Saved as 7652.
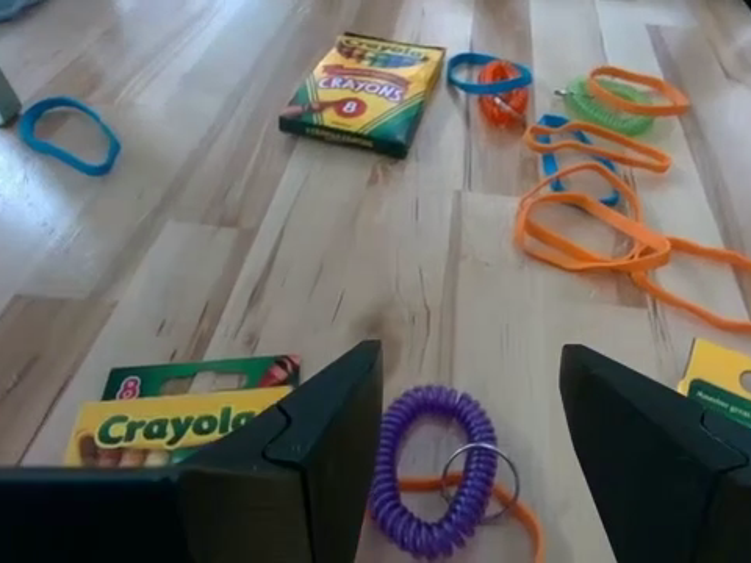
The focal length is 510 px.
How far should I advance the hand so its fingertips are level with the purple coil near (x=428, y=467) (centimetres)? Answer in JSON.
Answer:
{"estimate_cm": 4.2}
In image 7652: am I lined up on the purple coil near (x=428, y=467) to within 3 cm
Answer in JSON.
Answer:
{"estimate": false}
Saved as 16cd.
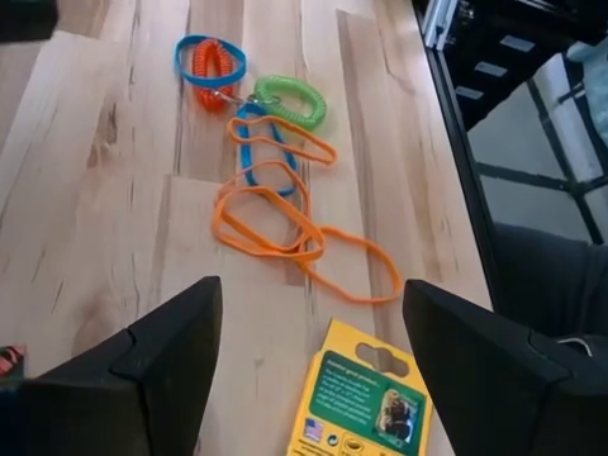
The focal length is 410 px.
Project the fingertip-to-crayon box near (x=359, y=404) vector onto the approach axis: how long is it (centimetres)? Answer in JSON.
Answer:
{"estimate_cm": 7.1}
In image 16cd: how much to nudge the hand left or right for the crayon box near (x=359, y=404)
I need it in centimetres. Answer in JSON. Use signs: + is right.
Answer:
{"right_cm": 3.2}
